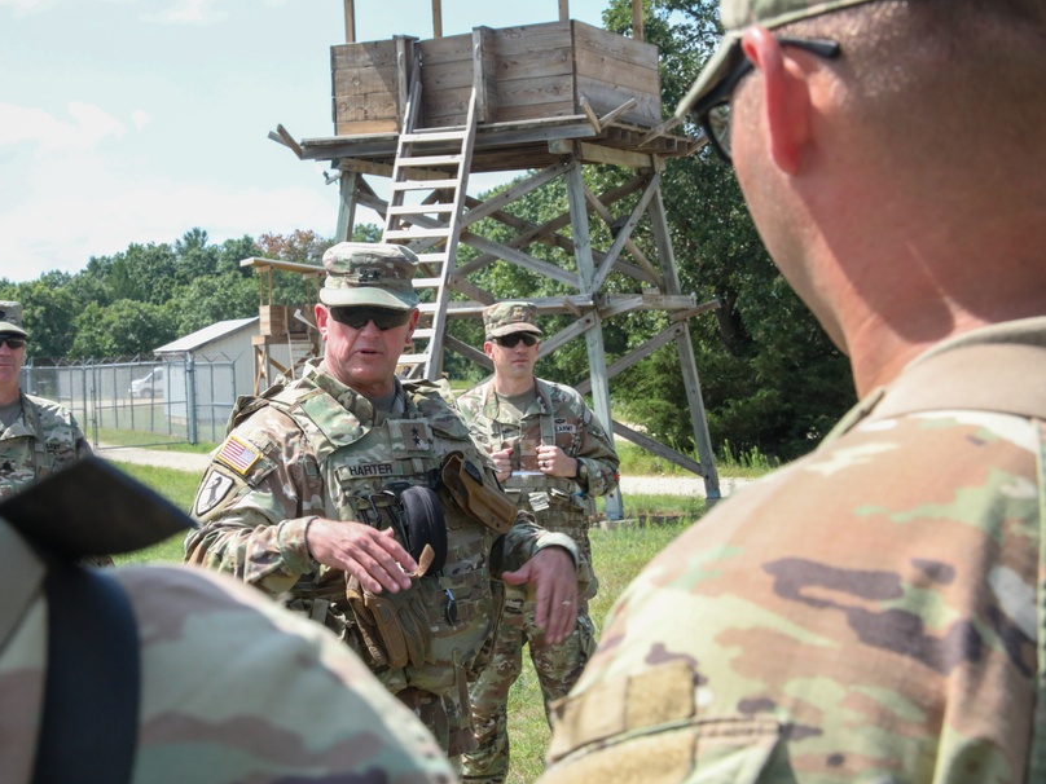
The real-world distance between the soldier in camouflage uniform at (343, 484) and the camouflage patrol cap at (369, 276) is approximately 0.51 m.
The range from the camera to the camouflage patrol cap at (369, 276) is 4.12 m.
The 3D distance between point (737, 643) and point (262, 413) comes to 1.96 m.
The camera's distance to the soldier in camouflage uniform at (343, 484) comes out to 3.84 m.
distance from point (944, 326) to point (707, 707) is roughly 0.52 m
The camera is separated from point (944, 326) by 2.23 m.
Point (262, 413) is at a depth of 3.93 m.
Point (707, 707) lies at roughly 2.09 m from the camera.
